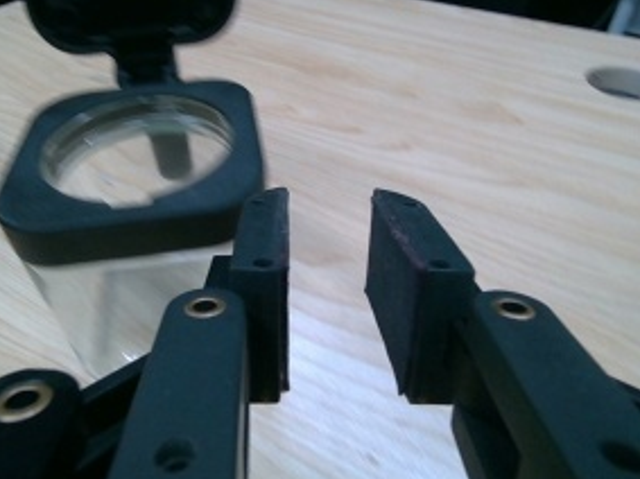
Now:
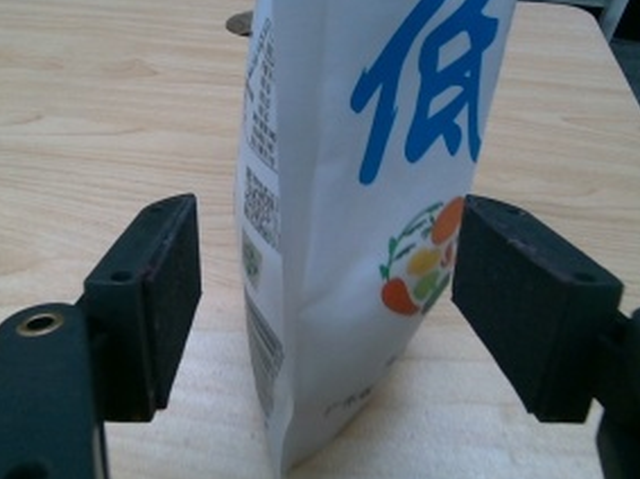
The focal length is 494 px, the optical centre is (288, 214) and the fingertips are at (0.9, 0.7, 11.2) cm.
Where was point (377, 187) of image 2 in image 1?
out of view
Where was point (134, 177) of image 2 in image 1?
[533, 241]
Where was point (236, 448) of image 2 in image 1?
out of view
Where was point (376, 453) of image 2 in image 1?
out of view
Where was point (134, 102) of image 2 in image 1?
[505, 151]
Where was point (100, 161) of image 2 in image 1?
[487, 211]
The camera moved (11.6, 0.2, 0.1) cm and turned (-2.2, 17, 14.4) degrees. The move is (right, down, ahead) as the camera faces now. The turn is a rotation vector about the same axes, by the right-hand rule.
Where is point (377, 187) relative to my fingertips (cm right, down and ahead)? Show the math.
Match in image 1: out of view, so can't triangulate
Depth: about 10.5 cm
Right of the camera = (x - centre x) * depth / focal length = (377 - 288) * 10.5 / 494 = 1.9 cm
Down from the camera = (y - centre y) * depth / focal length = (187 - 214) * 10.5 / 494 = -0.6 cm
From the fingertips = (right, down, depth) - fingertips = (1.9, -0.6, 10.5) - (0.9, 0.7, 11.2) = (1.0, -1.3, -0.7) cm
Between the fingers? maybe
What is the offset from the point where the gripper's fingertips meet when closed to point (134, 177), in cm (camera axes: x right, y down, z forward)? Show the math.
Match in image 1: (533, 241)
Lens distortion: small
Without the rotation = (533, 241) rotated by (2.2, -17, -14.4) degrees = (368, 182)
Shift in x = 368 - 134 = 234 px
Pixels from centre = 368 - 288 = 80 px
Depth = (focal length * move right - pixels from centre * move ahead) / shift = (494 * 11.6 - 80 * 0.1) / 234 = (5730.4 - 8) / 234 = 5722.4 / 234 = 24.5 cm
Right of the camera = (x - centre x) * depth / focal length = (134 - 288) * 24.5 / 494 = -7.6 cm
Down from the camera = (y - centre y) * depth / focal length = (177 - 214) * 24.5 / 494 = -1.8 cm
From the fingertips = (right, down, depth) - fingertips = (-7.6, -1.8, 24.5) - (0.9, 0.7, 11.2) = (-8.5, -2.5, 13.3) cm
Between the fingers? no
